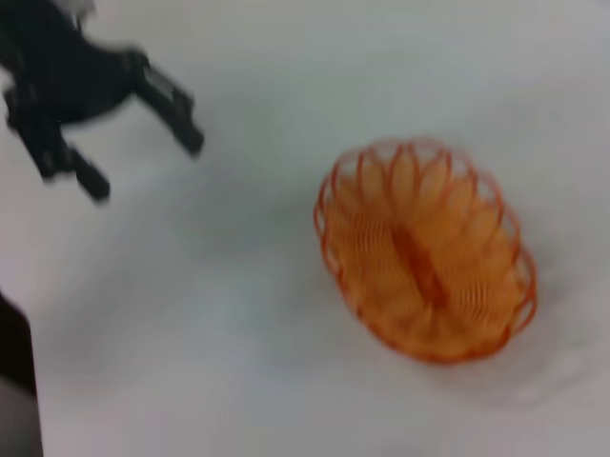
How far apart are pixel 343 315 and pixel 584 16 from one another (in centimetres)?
36.0

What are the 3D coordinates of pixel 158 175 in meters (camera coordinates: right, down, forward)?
(-0.133, -0.047, 0.506)

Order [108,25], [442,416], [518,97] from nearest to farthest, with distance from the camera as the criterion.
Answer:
[442,416] → [518,97] → [108,25]

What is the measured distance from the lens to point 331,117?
0.508 meters

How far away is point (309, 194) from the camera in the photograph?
0.462 m

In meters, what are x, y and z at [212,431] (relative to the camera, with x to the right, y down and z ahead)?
(-0.062, 0.127, 0.366)

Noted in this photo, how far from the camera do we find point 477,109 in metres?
0.482

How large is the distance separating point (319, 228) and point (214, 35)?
0.297 m

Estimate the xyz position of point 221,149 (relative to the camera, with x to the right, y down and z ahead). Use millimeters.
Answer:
(-79, -71, 509)

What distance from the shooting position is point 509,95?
19.08 inches

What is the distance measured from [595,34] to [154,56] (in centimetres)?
42.3

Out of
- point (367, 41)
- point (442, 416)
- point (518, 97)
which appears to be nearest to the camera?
point (442, 416)

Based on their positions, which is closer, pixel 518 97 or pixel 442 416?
pixel 442 416

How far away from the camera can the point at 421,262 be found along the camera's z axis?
0.400 metres

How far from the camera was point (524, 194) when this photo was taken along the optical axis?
1.394 feet

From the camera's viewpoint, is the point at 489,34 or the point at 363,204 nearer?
the point at 363,204

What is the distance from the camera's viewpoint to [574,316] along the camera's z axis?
366 millimetres

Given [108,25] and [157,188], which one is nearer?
[157,188]

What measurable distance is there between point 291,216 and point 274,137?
91mm

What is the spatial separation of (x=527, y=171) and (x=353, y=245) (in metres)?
0.145

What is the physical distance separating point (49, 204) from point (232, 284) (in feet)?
0.657

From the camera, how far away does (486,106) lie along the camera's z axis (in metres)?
0.482

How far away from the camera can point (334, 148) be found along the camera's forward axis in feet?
1.595
